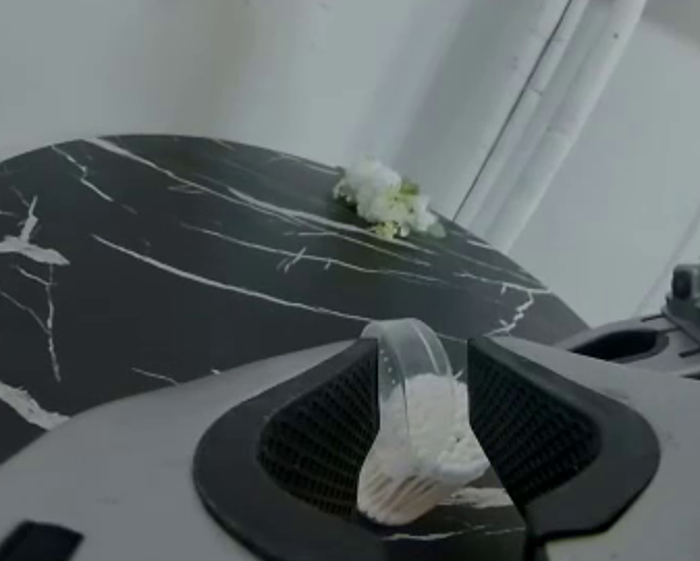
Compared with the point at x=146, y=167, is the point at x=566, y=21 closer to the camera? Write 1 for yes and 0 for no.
0
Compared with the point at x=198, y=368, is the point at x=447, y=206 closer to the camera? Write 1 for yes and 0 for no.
0
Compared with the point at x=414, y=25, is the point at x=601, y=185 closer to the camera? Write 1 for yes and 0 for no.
0
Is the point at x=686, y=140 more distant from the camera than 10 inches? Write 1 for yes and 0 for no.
1
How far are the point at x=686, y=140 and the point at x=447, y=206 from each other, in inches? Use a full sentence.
The direct distance between the point at x=686, y=140 and the point at x=447, y=206 works out to 31.4 inches.
